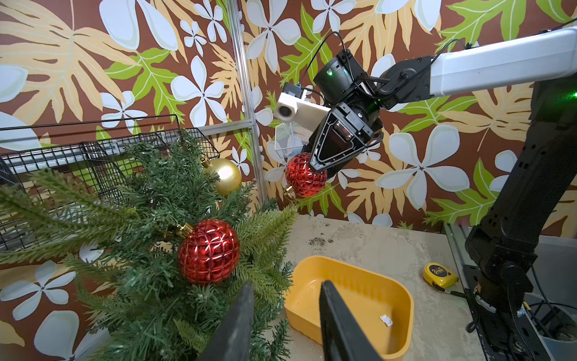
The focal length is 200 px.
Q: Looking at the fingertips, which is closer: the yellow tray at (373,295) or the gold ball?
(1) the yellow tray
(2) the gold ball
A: (2) the gold ball
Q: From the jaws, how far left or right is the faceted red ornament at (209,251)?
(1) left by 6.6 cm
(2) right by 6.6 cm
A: (1) left by 6.6 cm
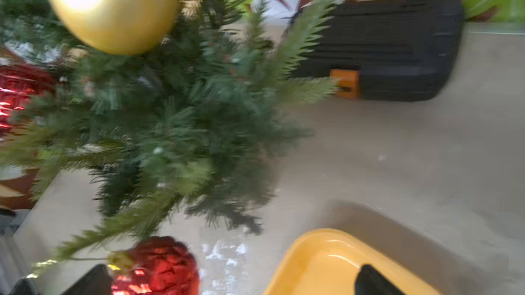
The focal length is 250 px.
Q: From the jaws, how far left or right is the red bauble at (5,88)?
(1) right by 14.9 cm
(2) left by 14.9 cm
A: (2) left by 14.9 cm
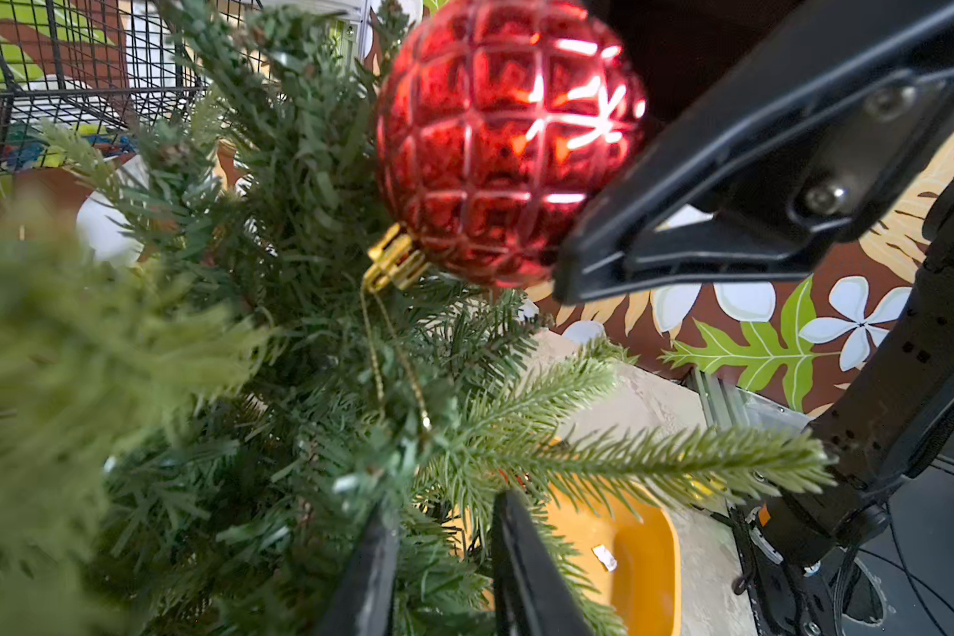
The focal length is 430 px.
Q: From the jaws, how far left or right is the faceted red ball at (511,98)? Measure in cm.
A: right by 1.0 cm
